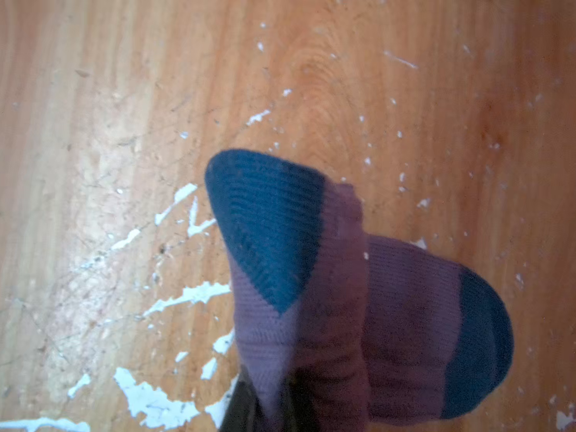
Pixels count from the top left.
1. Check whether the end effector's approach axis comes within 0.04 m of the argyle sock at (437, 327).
No.
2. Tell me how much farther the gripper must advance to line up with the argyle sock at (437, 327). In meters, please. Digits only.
0.035
